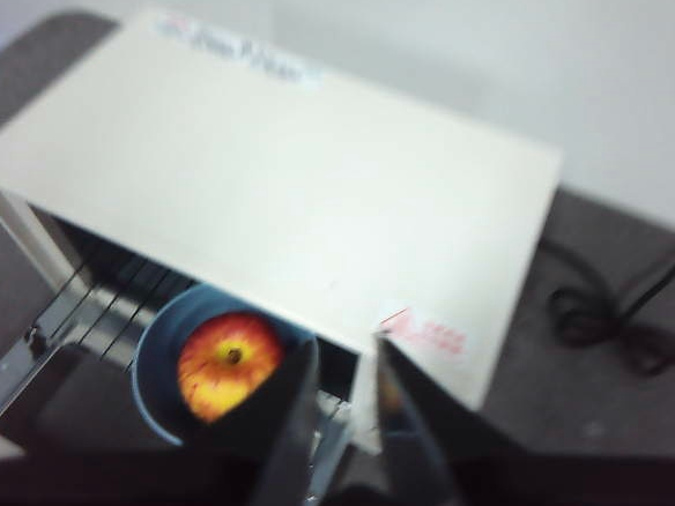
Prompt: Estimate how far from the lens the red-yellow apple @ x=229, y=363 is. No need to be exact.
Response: 13 inches.

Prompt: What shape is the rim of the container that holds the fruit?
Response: Round, like a circle

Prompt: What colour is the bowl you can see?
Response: The bowl is blue.

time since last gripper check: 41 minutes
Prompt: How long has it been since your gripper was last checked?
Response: My gripper was last checked 41 minutes ago.

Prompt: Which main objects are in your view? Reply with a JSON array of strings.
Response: ["toaster oven", "wire rack", "bowl", "apple", "cord", "gripper"]

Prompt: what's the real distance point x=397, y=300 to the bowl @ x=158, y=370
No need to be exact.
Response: 7 inches.

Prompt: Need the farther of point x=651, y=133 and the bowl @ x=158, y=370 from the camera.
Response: Point x=651, y=133.

